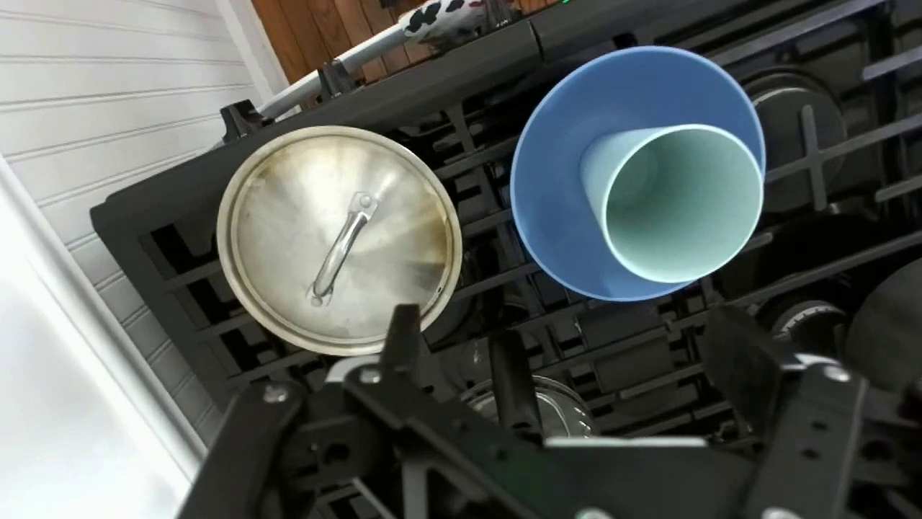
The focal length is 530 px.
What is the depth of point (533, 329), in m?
0.470
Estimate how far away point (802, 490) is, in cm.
7.4
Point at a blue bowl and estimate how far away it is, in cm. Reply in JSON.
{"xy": [551, 188], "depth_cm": 38.8}
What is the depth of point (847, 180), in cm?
44.7
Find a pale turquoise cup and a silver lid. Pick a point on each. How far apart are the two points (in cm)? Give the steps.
Pale turquoise cup: at (677, 205), depth ≈ 36.0 cm
Silver lid: at (302, 223), depth ≈ 42.2 cm
Gap across the image ≈ 27.4 cm
Depth gap = 42.2 - 36.0 = 6.2 cm
Total distance = √(gap across the image² + depth gap²) = √(27.4² + 6.2²) = 28.1 cm
